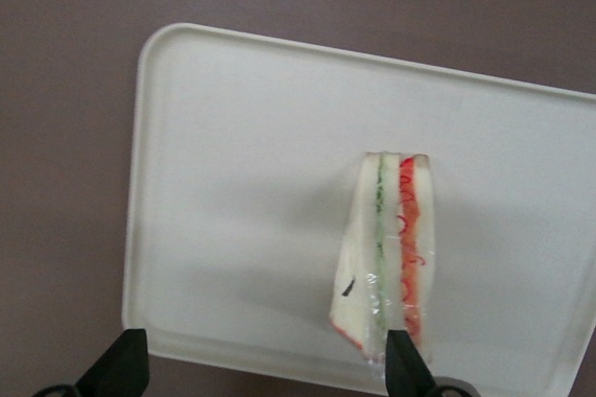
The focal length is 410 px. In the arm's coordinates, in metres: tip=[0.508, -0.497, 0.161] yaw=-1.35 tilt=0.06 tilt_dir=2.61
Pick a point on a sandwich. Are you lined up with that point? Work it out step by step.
Sandwich: at (389, 262)
Where the gripper would land: (292, 229)
Offset right in the image ≈ 0.071 m
Offset up in the image ≈ -0.017 m
Image right, in the arm's axes = (cos(yaw), sin(yaw)) = (cos(-1.35), sin(-1.35)) = (0.219, -0.976)
Image up, in the arm's axes = (-sin(yaw), cos(yaw)) = (0.976, 0.219)
Move = offset right × image right + offset up × image up = 0.071 × (0.219, -0.976) + (-0.017) × (0.976, 0.219) = (-0.001, -0.073) m
Goal = tip + move = (0.508, -0.497) + (-0.001, -0.073) = (0.507, -0.570) m
Length of the move = √((-0.001)² + (-0.073)²) = 0.073 m
Lined up (within 0.02 m)? 0.073 ≥ 0.02, so no
